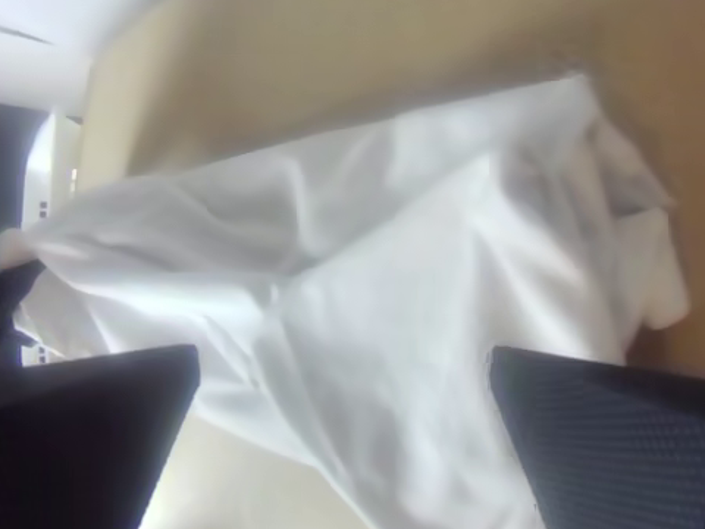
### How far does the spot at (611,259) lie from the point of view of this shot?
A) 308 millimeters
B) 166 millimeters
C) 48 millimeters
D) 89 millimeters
B

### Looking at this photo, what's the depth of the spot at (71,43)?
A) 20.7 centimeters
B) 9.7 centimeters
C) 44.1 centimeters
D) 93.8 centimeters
D

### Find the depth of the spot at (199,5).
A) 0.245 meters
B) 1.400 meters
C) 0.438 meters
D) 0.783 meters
C

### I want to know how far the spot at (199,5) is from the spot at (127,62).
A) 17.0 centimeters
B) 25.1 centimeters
A

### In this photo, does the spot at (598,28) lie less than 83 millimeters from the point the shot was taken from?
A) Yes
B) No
B

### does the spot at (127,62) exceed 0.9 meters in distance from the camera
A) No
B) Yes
A

